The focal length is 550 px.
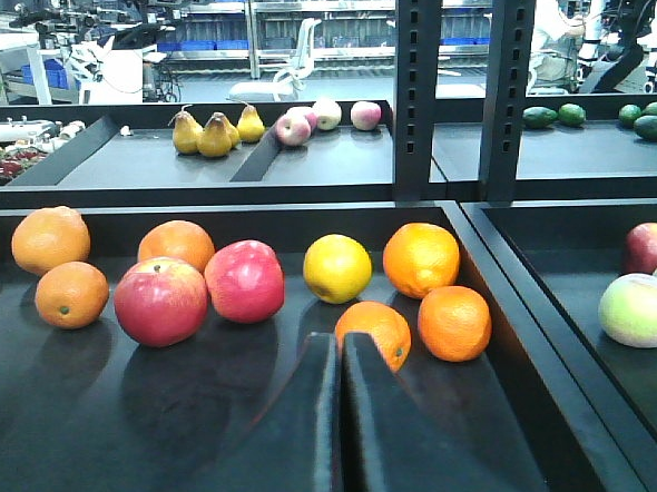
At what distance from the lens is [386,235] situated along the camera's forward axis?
809 millimetres

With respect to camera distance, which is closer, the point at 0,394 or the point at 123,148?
the point at 0,394

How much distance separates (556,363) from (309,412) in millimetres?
421

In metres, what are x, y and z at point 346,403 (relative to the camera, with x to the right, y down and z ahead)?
(0.003, 0.029, 0.102)

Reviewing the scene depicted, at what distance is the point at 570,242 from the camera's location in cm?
79.7

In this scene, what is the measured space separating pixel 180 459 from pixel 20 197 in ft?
2.039

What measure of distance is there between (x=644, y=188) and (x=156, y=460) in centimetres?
80.9

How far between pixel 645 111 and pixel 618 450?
1363mm

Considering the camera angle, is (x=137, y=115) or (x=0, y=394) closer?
(x=0, y=394)

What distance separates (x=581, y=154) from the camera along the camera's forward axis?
1258 millimetres

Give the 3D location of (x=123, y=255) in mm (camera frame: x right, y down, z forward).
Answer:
(-300, 14, 822)

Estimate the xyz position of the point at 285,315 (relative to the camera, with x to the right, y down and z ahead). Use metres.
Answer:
(-0.050, 0.083, 0.658)

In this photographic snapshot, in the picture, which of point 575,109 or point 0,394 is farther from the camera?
point 575,109

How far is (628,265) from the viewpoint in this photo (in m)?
0.724

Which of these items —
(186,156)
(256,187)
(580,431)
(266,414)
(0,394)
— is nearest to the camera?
(266,414)

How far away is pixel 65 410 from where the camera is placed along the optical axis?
0.519 metres

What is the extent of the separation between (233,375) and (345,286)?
0.166 metres

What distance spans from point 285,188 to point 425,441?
2.710 ft

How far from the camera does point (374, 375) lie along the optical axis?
0.097 metres

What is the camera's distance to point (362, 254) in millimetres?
659

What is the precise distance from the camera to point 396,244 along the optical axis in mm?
668

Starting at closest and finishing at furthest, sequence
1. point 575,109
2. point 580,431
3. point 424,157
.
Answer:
point 580,431
point 424,157
point 575,109

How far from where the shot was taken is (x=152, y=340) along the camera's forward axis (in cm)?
57.9
